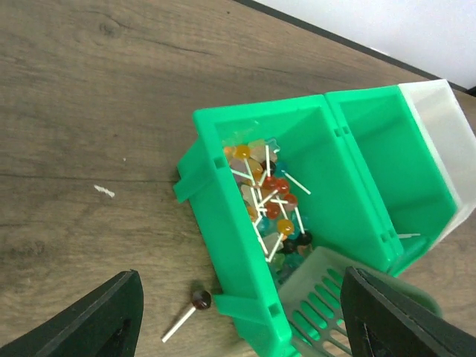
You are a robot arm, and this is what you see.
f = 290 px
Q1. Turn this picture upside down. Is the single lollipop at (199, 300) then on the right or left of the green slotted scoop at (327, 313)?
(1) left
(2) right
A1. (2)

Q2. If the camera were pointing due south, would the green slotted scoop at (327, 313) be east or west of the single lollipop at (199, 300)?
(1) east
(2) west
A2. (2)

